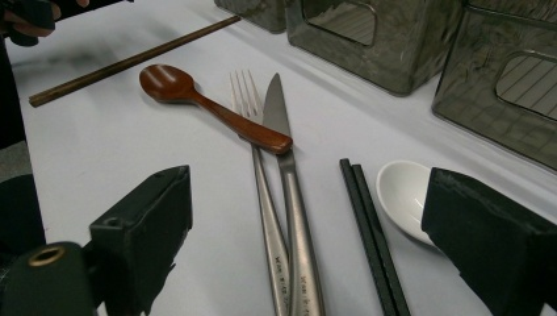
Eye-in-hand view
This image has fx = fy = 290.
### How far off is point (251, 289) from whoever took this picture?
Approximately 14.3 cm.

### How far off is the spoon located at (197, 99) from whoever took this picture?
Approximately 23.8 cm.

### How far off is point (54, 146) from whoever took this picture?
Approximately 24.1 cm.

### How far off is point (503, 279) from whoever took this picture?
Approximately 6.3 cm.

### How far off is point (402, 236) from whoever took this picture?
Approximately 15.1 cm.

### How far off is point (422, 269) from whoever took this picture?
Approximately 13.9 cm.

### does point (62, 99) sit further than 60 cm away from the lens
No.

